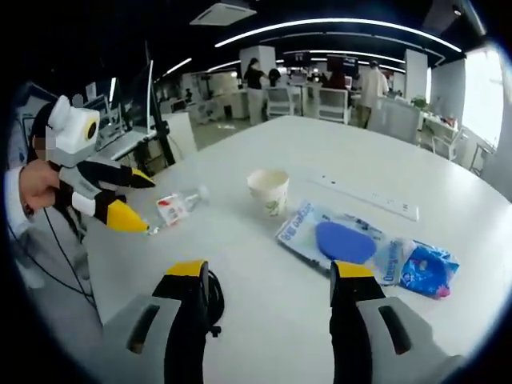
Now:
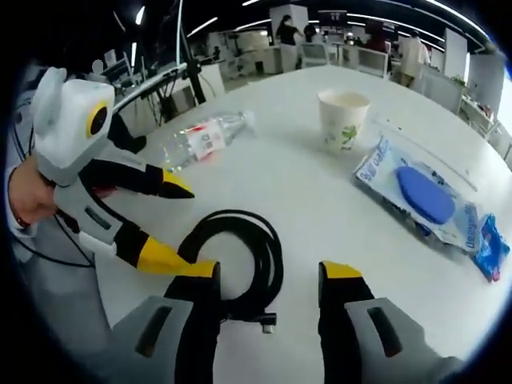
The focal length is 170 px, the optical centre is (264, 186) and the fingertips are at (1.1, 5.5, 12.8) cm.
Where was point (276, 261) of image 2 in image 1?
[219, 292]
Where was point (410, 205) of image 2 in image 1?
[324, 255]
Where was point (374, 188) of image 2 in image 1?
[292, 246]
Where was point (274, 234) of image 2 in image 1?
[214, 277]
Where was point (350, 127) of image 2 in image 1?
[271, 202]
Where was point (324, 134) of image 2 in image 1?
[255, 206]
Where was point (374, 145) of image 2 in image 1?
[296, 209]
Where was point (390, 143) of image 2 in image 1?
[312, 205]
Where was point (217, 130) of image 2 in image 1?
[180, 205]
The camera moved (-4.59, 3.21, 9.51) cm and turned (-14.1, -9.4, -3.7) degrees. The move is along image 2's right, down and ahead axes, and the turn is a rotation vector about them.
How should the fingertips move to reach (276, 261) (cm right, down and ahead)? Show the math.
Same point in image 1: (219, 292)
Lens distortion: too large to triangulate
Estimated depth ≈ 13.5 cm
Right of the camera ≈ 1.0 cm
Down from the camera ≈ 6.4 cm
From the fingertips = (right, down, depth) − fingertips = (1.0, 6.4, 13.5) − (1.1, 5.5, 12.8) = (-0.1, 0.9, 0.7) cm
Is that point where the fingertips would close? maybe
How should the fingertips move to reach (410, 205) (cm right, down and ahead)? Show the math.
Same point in image 1: (324, 255)
Lens distortion: too large to triangulate
Estimated depth ≈ 14.5 cm
Right of the camera ≈ 17.2 cm
Down from the camera ≈ 2.2 cm
From the fingertips = (right, down, depth) − fingertips = (17.2, 2.2, 14.5) − (1.1, 5.5, 12.8) = (16.1, -3.3, 1.7) cm
Is that point where the fingertips would close? no
